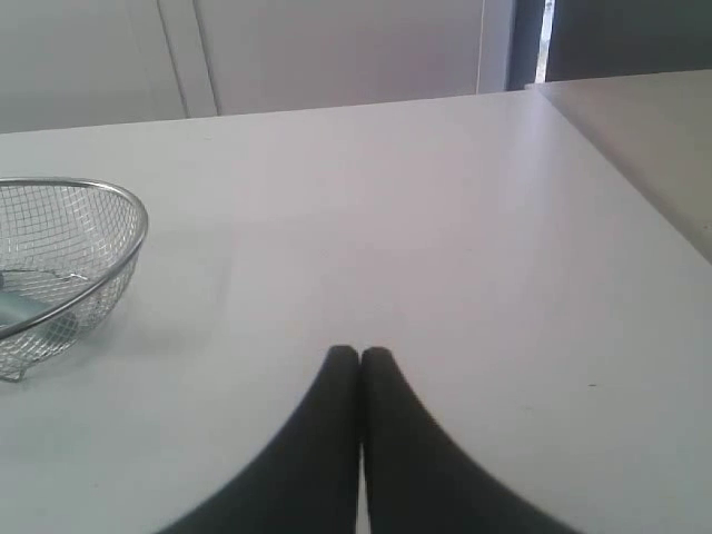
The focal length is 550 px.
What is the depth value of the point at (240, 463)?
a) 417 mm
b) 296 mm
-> b) 296 mm
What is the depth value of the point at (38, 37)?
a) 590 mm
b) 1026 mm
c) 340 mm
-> b) 1026 mm
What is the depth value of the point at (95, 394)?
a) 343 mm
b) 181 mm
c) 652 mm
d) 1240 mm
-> a) 343 mm
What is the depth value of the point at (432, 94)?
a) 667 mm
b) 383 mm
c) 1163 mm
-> c) 1163 mm
